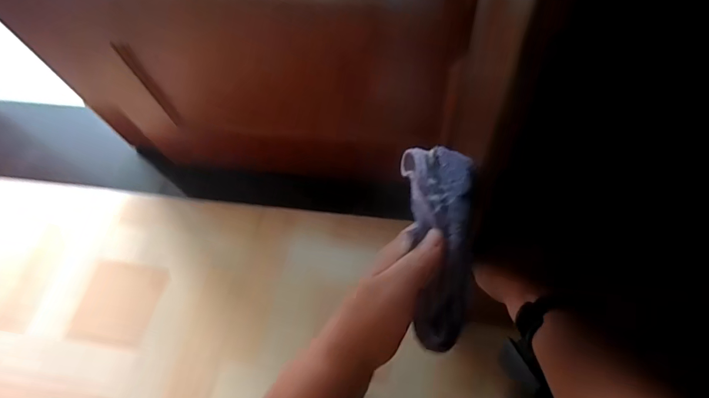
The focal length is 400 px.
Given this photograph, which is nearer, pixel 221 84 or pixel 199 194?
pixel 221 84

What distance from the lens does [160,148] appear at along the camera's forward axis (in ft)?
3.54

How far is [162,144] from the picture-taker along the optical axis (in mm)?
1067

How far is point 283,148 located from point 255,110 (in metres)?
0.13

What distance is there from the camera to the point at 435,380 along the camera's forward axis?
882 mm

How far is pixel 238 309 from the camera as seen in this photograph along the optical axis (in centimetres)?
104.8

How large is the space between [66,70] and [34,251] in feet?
1.67

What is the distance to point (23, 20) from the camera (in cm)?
84.1

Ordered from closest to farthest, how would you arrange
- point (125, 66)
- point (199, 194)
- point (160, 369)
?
1. point (125, 66)
2. point (160, 369)
3. point (199, 194)

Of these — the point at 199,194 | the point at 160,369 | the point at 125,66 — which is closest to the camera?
the point at 125,66

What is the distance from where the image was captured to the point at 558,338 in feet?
1.30

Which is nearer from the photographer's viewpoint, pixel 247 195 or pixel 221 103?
pixel 221 103

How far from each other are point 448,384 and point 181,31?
0.95m

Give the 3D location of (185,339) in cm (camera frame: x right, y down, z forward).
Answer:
(-40.3, 33.6, 102.8)

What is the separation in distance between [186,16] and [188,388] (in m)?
0.84

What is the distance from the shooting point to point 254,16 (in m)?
0.95

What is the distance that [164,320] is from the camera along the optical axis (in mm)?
1050

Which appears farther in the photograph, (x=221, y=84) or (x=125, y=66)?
(x=221, y=84)

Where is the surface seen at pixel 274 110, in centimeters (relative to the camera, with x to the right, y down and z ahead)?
(-21.2, -24.2, 110.3)

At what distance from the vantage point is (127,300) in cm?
108.0

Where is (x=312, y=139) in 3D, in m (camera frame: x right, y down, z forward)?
(-0.116, -0.171, 1.156)

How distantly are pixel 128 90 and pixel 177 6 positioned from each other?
0.22 meters

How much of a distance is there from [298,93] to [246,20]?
221 millimetres
